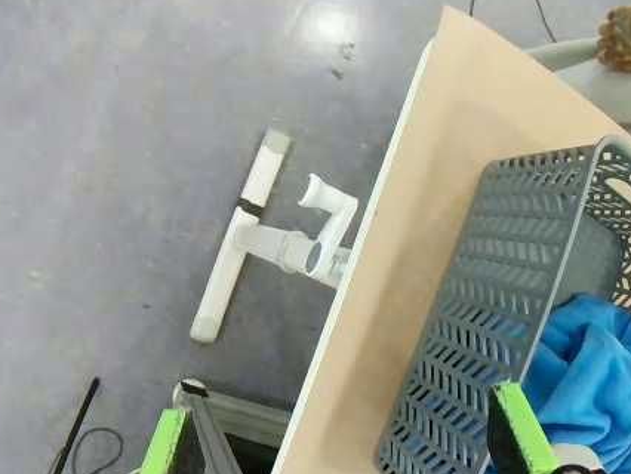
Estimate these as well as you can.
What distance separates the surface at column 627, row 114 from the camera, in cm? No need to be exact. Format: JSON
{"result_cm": 70}
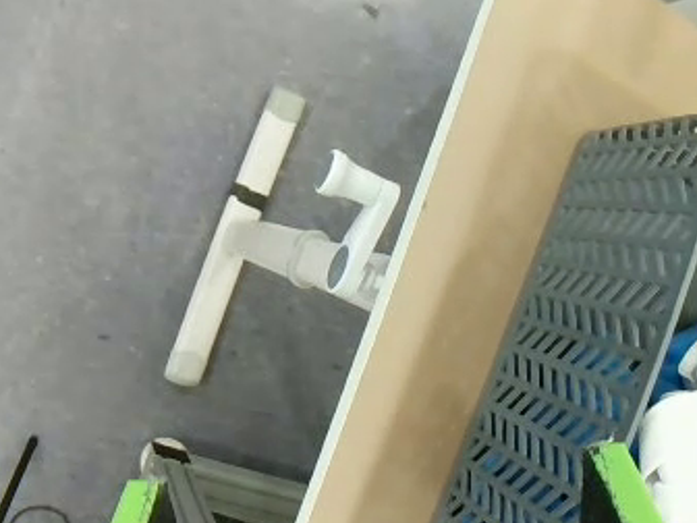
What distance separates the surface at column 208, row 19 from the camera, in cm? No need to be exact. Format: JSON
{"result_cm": 119}
